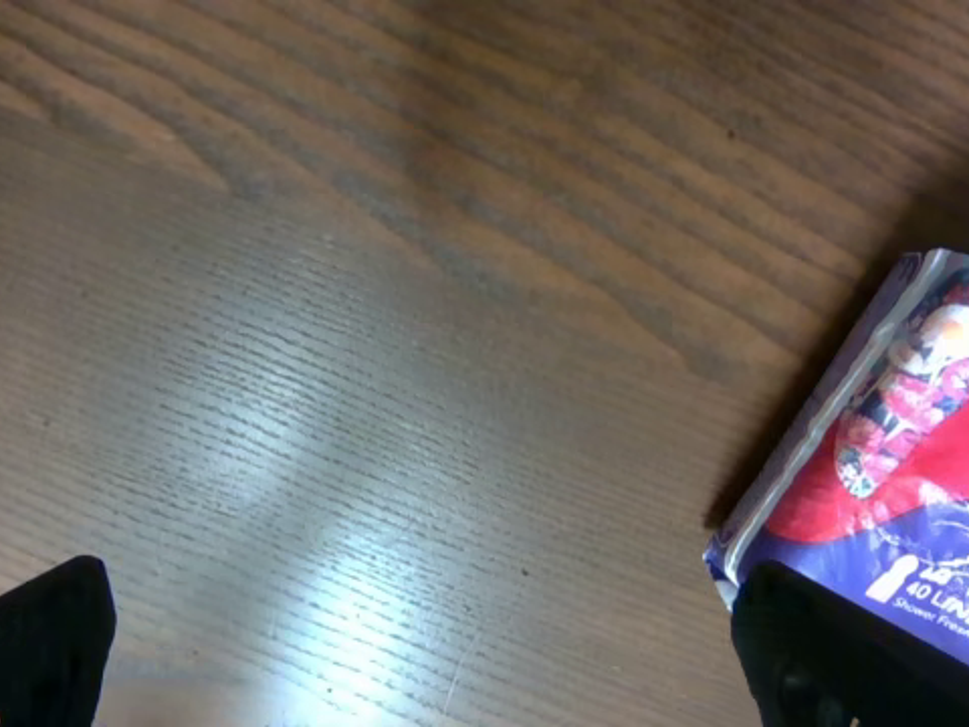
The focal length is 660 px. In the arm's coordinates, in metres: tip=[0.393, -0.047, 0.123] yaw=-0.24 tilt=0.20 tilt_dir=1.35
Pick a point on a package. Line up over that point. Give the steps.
Package: at (901, 503)
Spot straight below the gripper: (416, 363)
Offset right in the image ≈ 0.132 m
Offset up in the image ≈ -0.022 m
Image right, in the arm's axes = (cos(yaw), sin(yaw)) = (cos(-0.24), sin(-0.24)) = (0.971, -0.238)
Image up, in the arm's axes = (-sin(yaw), cos(yaw)) = (0.238, 0.971)
Move = offset right × image right + offset up × image up = 0.132 × (0.971, -0.238) + (-0.022) × (0.238, 0.971) = (0.123, -0.053) m
New position = tip + move = (0.393, -0.047) + (0.123, -0.053) = (0.516, -0.100) m
Distance to move = √(0.123² + (-0.053)²) = 0.134 m
Lined up before moving (within 0.02 m)? 0.134 ≥ 0.02, so no
